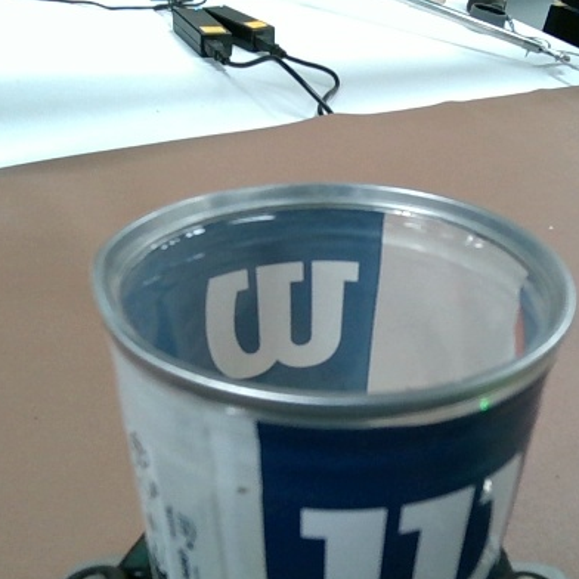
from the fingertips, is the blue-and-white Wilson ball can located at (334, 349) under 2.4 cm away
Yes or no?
No
